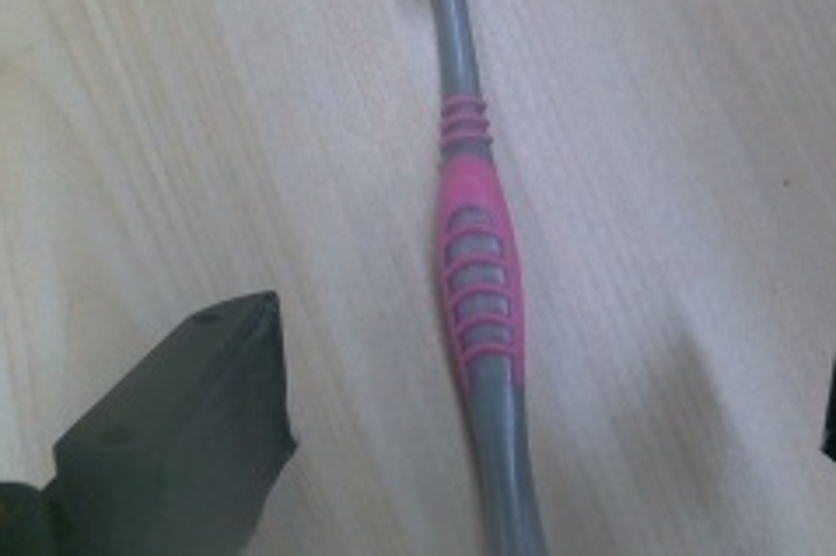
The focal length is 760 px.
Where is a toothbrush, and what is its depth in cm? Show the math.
Location: (477, 260)
Endpoints: (441, 295), (520, 284)
Apparent size = sqrt((520 - 441)^2 + (295 - 284)^2) = 80 px
Actual size: about 1.4 cm
Distance from the camera = focal length * actual size / apparent size = 760 * 1.4 / 80 = 13.3 cm
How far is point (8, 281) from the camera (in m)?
0.130
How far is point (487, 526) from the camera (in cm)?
12.9
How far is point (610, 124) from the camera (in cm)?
14.0
